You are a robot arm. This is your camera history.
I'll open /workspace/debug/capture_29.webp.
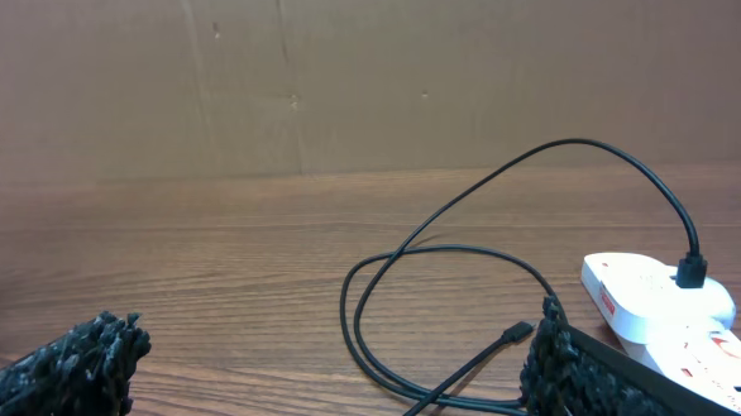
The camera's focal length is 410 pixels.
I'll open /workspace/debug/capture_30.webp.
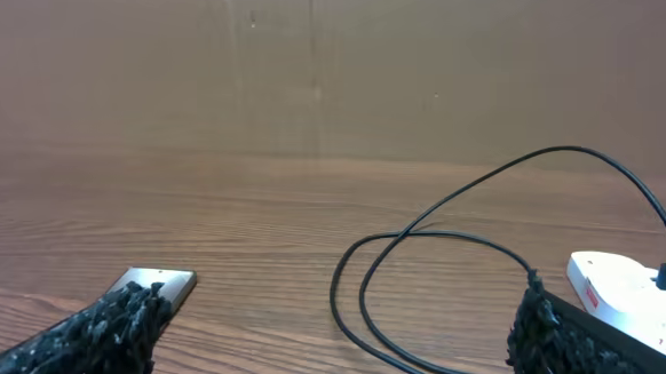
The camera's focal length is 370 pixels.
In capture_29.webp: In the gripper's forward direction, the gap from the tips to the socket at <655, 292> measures 14.8 cm.
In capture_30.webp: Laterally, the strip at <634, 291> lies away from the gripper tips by 21.9 cm to the right.
